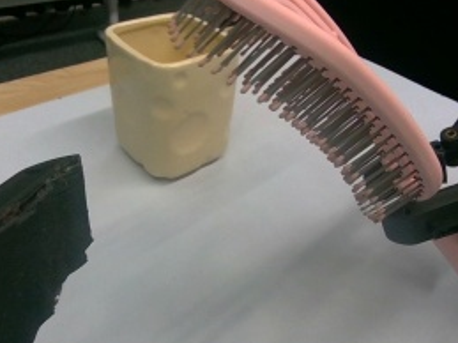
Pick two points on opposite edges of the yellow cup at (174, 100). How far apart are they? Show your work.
Actual size ~ 13.5 cm
Edges: (165, 14), (183, 174)
Apparent size = sqrt((183 - 165)**2 + (174 - 14)**2) = 161 px
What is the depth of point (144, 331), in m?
0.231
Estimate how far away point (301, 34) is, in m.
0.097
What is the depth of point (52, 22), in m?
1.961
